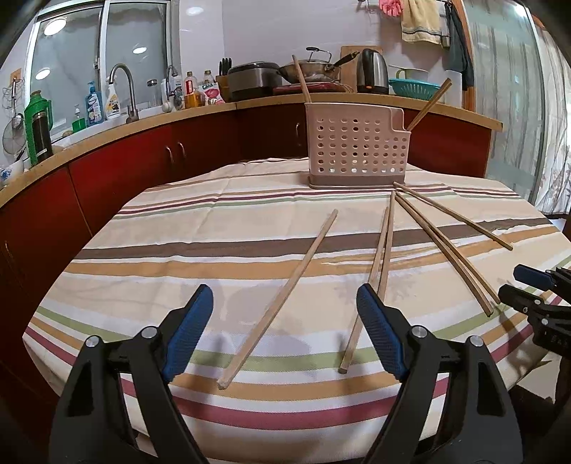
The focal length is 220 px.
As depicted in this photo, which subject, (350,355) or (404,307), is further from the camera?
(404,307)

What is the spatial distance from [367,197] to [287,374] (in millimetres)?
291

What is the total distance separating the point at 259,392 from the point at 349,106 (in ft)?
1.196

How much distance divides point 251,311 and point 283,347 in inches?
1.69

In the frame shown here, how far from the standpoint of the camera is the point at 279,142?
0.931 meters

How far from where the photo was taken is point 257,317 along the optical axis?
16.7 cm

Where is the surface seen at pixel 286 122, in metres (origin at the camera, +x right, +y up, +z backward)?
(0.001, 0.461, -0.863)

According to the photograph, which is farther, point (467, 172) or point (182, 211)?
point (467, 172)

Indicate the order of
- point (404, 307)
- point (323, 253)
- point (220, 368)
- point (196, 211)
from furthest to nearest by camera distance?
1. point (196, 211)
2. point (323, 253)
3. point (404, 307)
4. point (220, 368)

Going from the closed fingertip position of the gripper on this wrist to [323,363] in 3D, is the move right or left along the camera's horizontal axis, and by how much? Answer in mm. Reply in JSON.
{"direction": "right", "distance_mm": 26}

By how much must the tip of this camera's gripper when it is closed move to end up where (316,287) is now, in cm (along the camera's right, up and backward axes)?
(2.7, -1.6, -6.0)

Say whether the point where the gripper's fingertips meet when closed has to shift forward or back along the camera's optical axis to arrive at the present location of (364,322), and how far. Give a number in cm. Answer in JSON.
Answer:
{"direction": "back", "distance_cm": 2.9}

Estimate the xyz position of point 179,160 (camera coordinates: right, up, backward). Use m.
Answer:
(-0.407, 0.270, -0.743)

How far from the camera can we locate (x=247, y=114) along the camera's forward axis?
92.6 cm

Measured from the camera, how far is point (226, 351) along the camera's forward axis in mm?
141

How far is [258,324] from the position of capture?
16.1cm

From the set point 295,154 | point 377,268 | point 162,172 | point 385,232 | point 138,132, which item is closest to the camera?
point 377,268

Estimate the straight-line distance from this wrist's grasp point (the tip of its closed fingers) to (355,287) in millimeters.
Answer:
85

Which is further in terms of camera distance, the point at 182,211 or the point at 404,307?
the point at 182,211

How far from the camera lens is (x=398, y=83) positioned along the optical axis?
2.538ft

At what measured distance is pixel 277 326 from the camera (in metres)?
0.159

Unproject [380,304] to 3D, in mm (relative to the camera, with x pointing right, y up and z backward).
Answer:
(44, -34, -92)

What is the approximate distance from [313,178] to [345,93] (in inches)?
20.99

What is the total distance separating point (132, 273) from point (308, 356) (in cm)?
21.7

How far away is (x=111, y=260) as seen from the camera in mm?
236

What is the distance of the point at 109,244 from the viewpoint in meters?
0.271

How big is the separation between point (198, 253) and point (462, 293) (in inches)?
11.43
